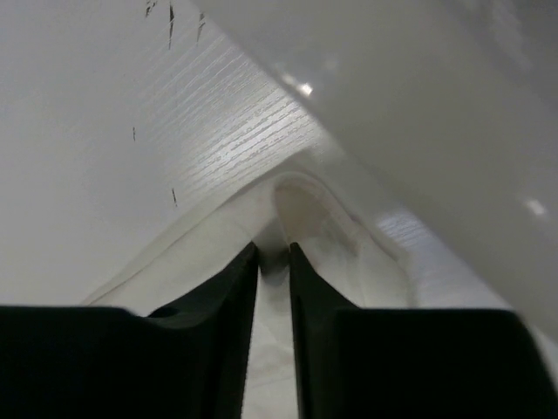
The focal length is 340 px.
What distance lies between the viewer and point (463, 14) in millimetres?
110

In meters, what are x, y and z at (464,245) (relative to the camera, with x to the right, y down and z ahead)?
(0.076, 0.016, 0.145)

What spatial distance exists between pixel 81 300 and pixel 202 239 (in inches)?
5.03

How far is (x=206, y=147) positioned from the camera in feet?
0.52

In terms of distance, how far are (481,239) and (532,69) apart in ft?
0.22

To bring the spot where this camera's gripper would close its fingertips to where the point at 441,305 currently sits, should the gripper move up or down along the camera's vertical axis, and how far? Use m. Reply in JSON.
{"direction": "down", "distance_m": 0.028}

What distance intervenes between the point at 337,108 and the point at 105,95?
0.11m

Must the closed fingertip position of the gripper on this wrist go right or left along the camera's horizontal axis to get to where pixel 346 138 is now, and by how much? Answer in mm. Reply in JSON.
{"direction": "right", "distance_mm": 30}

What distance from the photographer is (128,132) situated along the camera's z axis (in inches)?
6.61

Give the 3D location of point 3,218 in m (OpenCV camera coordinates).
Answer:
(-0.191, 0.008, 0.227)

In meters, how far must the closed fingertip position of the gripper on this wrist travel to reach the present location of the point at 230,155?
0.05

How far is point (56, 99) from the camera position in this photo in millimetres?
172

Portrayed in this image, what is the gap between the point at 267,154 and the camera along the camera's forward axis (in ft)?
0.50

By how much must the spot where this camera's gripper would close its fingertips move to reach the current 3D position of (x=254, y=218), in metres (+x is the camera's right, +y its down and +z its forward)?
(-0.010, -0.013, 0.020)

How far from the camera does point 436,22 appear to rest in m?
0.11

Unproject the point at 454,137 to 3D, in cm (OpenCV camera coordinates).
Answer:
(6.3, -2.6, 12.7)

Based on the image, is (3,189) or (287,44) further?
(3,189)

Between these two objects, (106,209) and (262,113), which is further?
(106,209)

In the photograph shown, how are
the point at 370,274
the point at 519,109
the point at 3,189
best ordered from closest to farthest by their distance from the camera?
1. the point at 519,109
2. the point at 370,274
3. the point at 3,189

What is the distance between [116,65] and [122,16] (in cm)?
2.1

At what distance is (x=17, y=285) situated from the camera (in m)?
0.26

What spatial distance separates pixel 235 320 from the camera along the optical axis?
0.274 feet

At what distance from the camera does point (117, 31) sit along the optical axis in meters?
0.15

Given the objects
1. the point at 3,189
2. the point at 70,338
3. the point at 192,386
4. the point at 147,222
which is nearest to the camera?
the point at 70,338

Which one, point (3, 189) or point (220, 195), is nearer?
point (220, 195)

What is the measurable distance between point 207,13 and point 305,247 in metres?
0.11

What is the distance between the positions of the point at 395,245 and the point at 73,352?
141 millimetres
